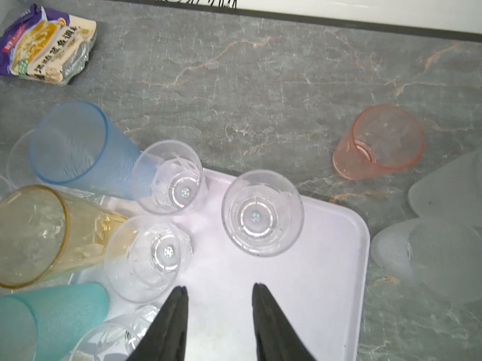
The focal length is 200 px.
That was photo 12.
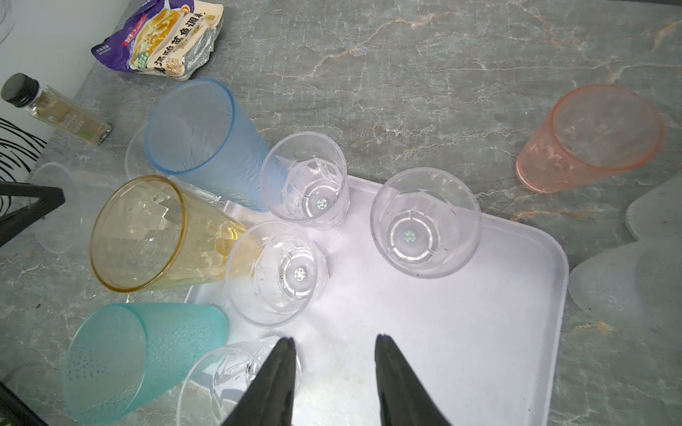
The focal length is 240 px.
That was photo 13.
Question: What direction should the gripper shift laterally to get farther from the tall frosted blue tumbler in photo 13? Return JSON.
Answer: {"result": "right"}

